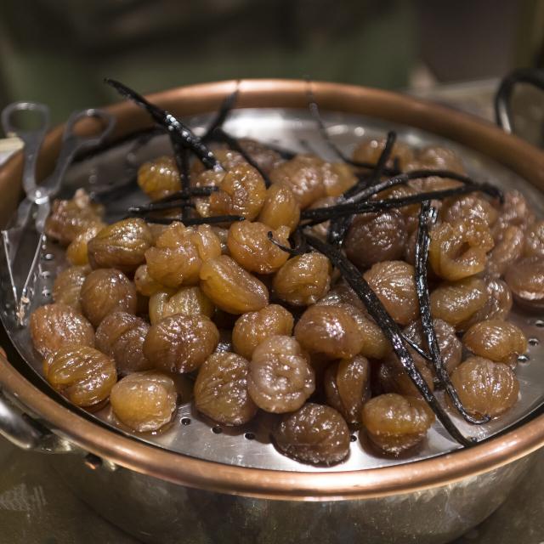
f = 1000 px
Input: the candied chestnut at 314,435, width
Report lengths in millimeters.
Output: approx. 31 millimeters
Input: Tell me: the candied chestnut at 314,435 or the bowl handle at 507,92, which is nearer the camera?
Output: the candied chestnut
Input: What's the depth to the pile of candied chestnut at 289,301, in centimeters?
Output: approx. 44.9 centimeters
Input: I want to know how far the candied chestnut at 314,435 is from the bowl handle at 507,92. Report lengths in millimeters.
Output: approx. 274 millimeters
